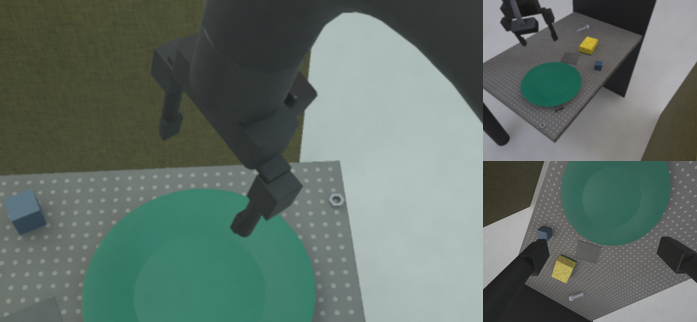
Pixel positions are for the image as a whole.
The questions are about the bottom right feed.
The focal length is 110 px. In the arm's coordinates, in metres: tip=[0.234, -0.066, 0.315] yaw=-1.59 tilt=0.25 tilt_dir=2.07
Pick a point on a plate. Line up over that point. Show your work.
Plate: pixel (614, 198)
Going straight down, the gripper lands at: (614, 194)
Offset right in the image: about 0.003 m
Offset up in the image: about -0.010 m
Image right, in the arm's axes = (cos(yaw), sin(yaw)) = (cos(-1.59), sin(-1.59)) = (-0.019, -1.000)
Image up, in the arm's axes = (-sin(yaw), cos(yaw)) = (1.000, -0.019)
Move = offset right * image right + offset up * image up = 0.003 * (-0.019, -1.000) + (-0.010) * (1.000, -0.019) = (-0.010, -0.003) m
Target = tip + move = (0.234, -0.066) + (-0.010, -0.003) = (0.224, -0.069) m
Distance to move = sqrt((-0.010)^2 + (-0.003)^2) = 0.010 m
Lined up already (within 0.02 m)? 0.010 < 0.02, so yes
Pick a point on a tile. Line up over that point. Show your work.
Tile: pixel (587, 252)
Going straight down, the gripper lands at: (614, 194)
Offset right in the image: about -0.073 m
Offset up in the image: about -0.190 m
Image right, in the arm's axes = (cos(yaw), sin(yaw)) = (cos(-1.59), sin(-1.59)) = (-0.019, -1.000)
Image up, in the arm's axes = (-sin(yaw), cos(yaw)) = (1.000, -0.019)
Move = offset right * image right + offset up * image up = -0.073 * (-0.019, -1.000) + (-0.190) * (1.000, -0.019) = (-0.189, 0.077) m
Target = tip + move = (0.234, -0.066) + (-0.189, 0.077) = (0.045, 0.011) m
Distance to move = sqrt((-0.189)^2 + 0.077^2) = 0.204 m
Lined up already (within 0.02 m)? 0.204 >= 0.02, so no
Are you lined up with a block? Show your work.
Block: pixel (544, 232)
Going straight down, the gripper lands at: (614, 194)
Offset right in the image: about -0.201 m
Offset up in the image: about -0.111 m
Image right, in the arm's axes = (cos(yaw), sin(yaw)) = (cos(-1.59), sin(-1.59)) = (-0.019, -1.000)
Image up, in the arm's axes = (-sin(yaw), cos(yaw)) = (1.000, -0.019)
Move = offset right * image right + offset up * image up = -0.201 * (-0.019, -1.000) + (-0.111) * (1.000, -0.019) = (-0.107, 0.203) m
Target = tip + move = (0.234, -0.066) + (-0.107, 0.203) = (0.127, 0.137) m
Distance to move = sqrt((-0.107)^2 + 0.203^2) = 0.229 m
Lined up (within 0.02 m)? 0.229 >= 0.02, so no
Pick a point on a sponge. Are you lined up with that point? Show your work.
Sponge: pixel (563, 268)
Going straight down, the gripper lands at: (614, 194)
Offset right in the image: about -0.156 m
Offset up in the image: about -0.250 m
Image right, in the arm's axes = (cos(yaw), sin(yaw)) = (cos(-1.59), sin(-1.59)) = (-0.019, -1.000)
Image up, in the arm's axes = (-sin(yaw), cos(yaw)) = (1.000, -0.019)
Move = offset right * image right + offset up * image up = -0.156 * (-0.019, -1.000) + (-0.250) * (1.000, -0.019) = (-0.247, 0.161) m
Target = tip + move = (0.234, -0.066) + (-0.247, 0.161) = (-0.013, 0.095) m
Distance to move = sqrt((-0.247)^2 + 0.161^2) = 0.295 m
Lined up (within 0.02 m)? 0.295 >= 0.02, so no
